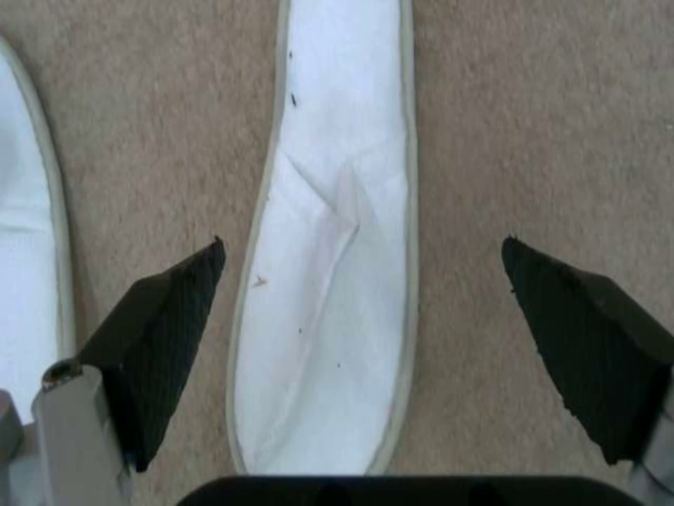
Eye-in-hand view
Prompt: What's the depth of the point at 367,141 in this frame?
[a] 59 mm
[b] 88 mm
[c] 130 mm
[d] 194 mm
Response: d

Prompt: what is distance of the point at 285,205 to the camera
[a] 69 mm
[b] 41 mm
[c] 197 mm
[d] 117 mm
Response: c

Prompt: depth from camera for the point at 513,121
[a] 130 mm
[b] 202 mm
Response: b

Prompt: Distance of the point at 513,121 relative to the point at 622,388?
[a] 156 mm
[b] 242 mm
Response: a

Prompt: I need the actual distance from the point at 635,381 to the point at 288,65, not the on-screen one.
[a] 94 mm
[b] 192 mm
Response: b

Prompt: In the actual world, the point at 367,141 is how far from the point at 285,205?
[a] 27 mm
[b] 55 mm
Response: b

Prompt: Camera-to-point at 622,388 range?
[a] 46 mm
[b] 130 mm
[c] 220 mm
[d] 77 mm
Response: d

